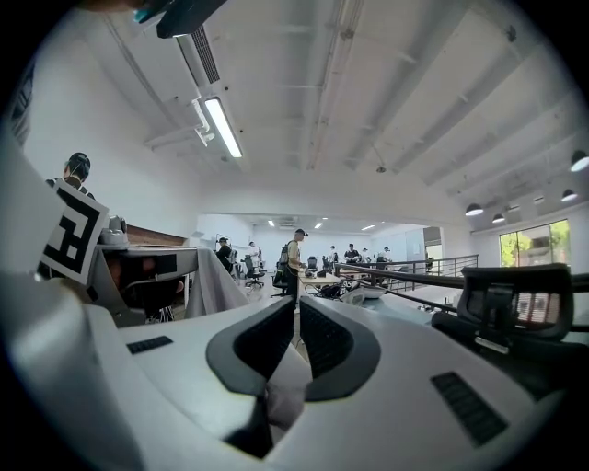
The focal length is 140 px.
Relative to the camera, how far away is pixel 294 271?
2.91 metres

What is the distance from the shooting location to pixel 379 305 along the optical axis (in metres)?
0.88

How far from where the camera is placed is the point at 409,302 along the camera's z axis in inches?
33.23
